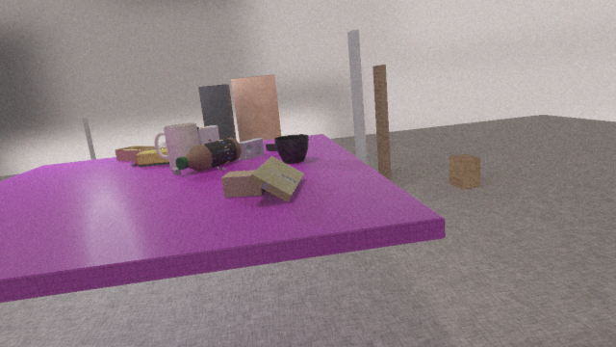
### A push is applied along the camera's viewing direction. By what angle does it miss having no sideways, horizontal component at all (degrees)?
77

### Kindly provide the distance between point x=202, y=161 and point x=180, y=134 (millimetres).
130

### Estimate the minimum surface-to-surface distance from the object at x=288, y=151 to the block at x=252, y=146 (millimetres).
113

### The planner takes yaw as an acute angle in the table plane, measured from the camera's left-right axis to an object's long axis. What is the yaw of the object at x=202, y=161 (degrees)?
58

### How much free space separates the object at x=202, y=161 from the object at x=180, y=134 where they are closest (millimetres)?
39

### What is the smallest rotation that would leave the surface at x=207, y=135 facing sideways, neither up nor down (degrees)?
0

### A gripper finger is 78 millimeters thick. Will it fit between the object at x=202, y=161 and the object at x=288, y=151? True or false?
True.

